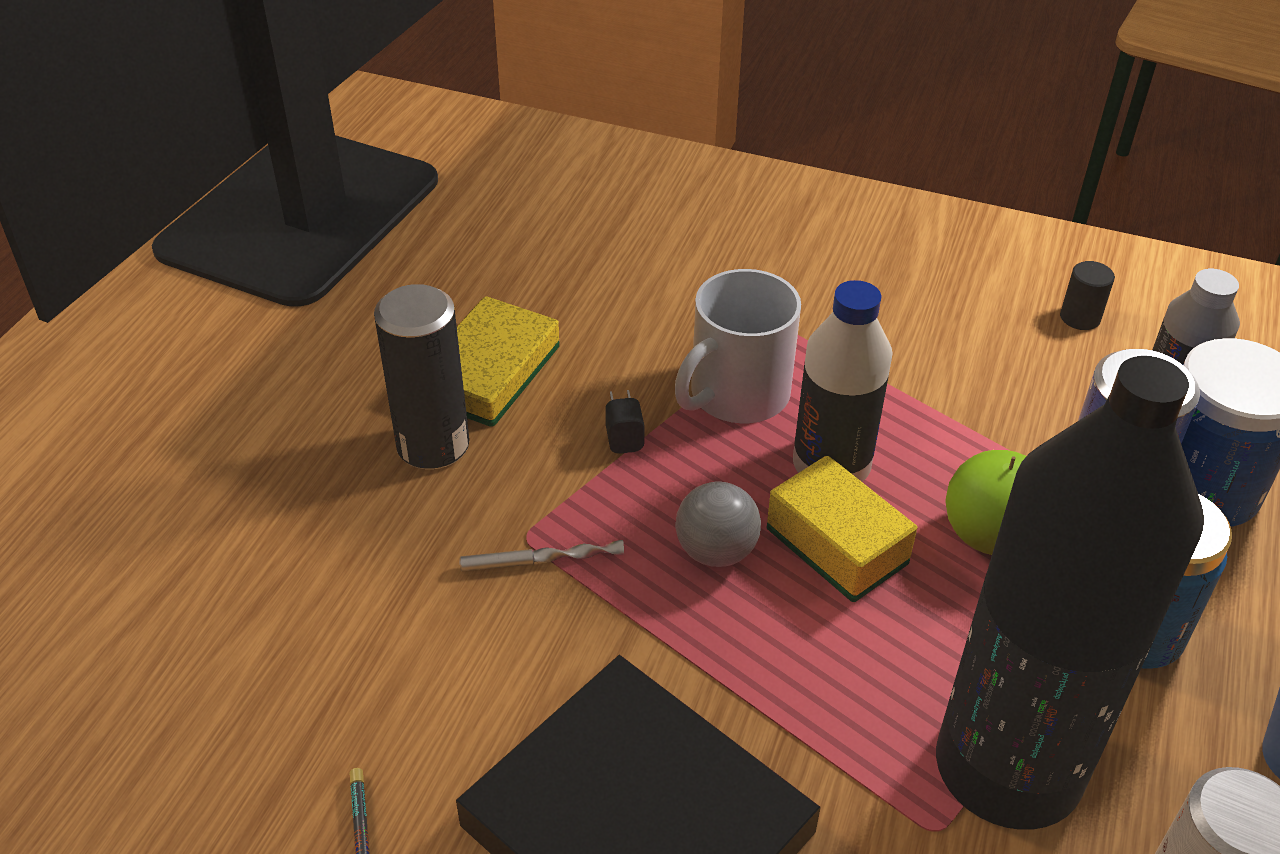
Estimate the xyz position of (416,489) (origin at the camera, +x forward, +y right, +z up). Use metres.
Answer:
(0.965, -0.159, -0.044)

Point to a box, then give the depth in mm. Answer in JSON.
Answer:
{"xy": [633, 782], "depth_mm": 766}

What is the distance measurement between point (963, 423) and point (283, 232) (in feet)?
1.93

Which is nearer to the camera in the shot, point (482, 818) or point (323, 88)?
point (482, 818)

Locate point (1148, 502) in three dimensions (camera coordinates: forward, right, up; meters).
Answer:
(0.606, 0.227, -0.034)

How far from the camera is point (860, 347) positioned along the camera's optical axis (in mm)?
884

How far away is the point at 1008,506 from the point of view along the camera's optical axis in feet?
2.17

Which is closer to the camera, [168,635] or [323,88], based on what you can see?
[168,635]

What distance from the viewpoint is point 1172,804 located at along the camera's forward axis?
2.601 ft

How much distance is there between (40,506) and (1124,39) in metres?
2.09

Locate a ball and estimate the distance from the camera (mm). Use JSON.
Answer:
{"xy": [718, 524], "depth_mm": 876}

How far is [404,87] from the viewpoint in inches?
53.16

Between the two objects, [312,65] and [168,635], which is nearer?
[168,635]

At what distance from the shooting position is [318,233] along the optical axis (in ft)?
3.81

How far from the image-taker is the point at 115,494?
959mm

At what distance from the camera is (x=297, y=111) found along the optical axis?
3.589ft

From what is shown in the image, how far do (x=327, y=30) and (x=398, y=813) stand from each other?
0.67 metres

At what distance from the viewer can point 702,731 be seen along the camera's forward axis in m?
0.79

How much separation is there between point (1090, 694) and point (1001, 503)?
21.4cm
